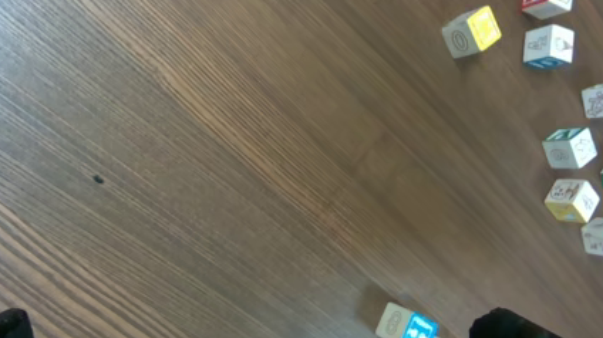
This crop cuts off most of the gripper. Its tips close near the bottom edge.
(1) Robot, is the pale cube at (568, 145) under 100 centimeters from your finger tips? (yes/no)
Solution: Yes
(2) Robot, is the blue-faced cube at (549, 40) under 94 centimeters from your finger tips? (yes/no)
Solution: Yes
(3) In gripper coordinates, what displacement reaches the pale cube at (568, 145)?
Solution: Right by 28.8 centimeters; down by 9.7 centimeters; forward by 32.5 centimeters
